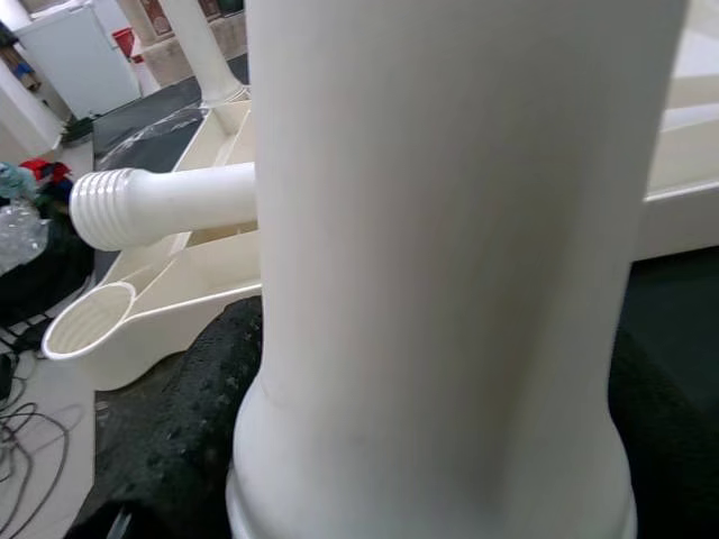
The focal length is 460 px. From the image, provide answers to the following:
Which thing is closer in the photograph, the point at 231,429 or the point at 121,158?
the point at 231,429

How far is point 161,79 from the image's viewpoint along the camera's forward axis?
108.4 cm

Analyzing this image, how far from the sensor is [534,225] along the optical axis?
49 mm

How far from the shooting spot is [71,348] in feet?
0.79

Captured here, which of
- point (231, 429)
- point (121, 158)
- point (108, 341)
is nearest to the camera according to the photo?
point (231, 429)

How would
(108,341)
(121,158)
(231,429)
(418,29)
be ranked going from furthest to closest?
(121,158)
(108,341)
(231,429)
(418,29)

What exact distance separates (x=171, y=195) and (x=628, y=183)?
24.2 centimetres

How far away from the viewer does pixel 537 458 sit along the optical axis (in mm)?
63

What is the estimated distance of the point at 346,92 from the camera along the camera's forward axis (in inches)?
1.85

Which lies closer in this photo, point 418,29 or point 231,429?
point 418,29

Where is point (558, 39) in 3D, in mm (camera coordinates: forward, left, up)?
(42, -18, 21)

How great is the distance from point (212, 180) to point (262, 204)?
8.13 inches

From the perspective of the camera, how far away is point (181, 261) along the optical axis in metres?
0.26

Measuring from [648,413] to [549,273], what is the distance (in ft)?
0.10

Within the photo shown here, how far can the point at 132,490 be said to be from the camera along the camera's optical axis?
5.6 centimetres

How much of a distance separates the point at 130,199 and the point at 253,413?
0.23m

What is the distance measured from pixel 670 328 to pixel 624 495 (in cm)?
14.1

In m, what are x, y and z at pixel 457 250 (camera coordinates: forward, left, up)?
(0.050, -0.011, 0.002)

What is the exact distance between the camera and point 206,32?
1.438 ft

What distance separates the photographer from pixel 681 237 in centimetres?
19.0

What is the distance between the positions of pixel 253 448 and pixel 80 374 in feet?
0.70

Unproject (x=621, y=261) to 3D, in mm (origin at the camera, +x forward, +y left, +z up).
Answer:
(61, -35, 1)
